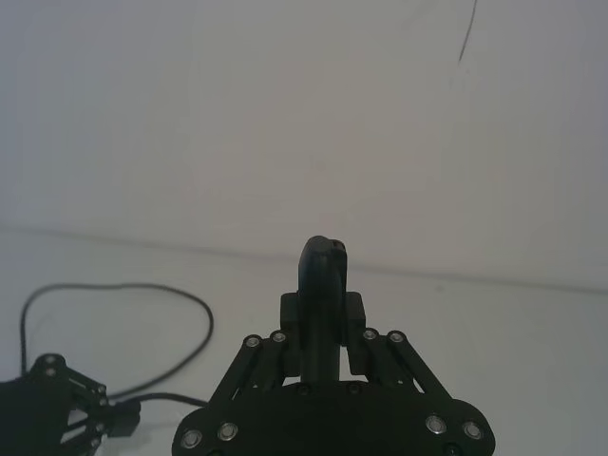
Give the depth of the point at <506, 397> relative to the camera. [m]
0.34m
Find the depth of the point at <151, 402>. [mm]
326mm
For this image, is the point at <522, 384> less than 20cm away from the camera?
No
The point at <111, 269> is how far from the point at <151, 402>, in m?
0.25m
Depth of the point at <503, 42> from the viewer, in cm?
46cm
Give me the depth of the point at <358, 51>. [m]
0.49m
